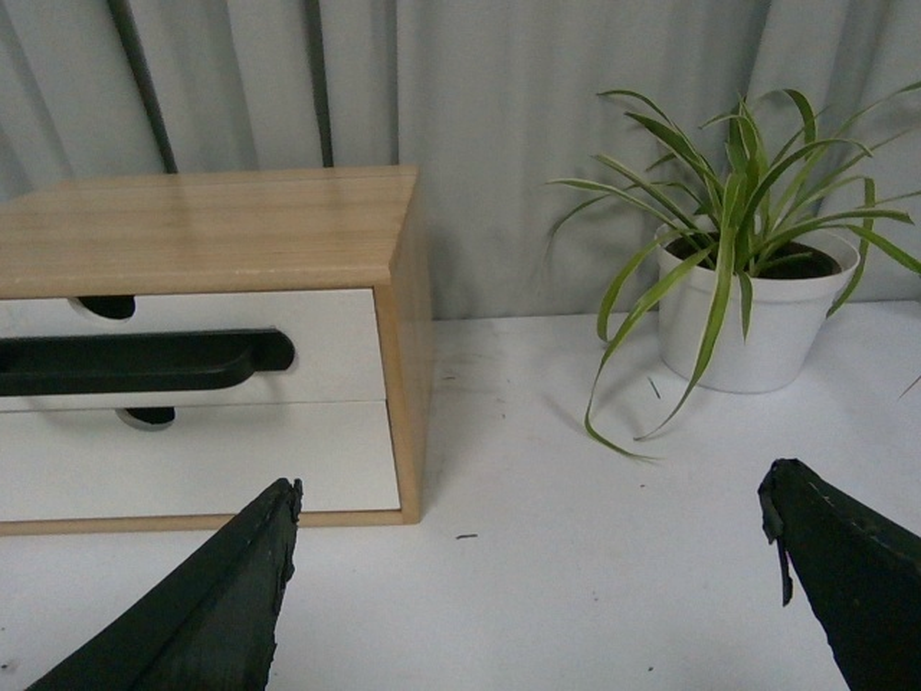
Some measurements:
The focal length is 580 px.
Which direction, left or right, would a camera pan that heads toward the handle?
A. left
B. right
A.
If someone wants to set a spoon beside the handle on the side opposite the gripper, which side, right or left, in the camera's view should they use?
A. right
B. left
B.
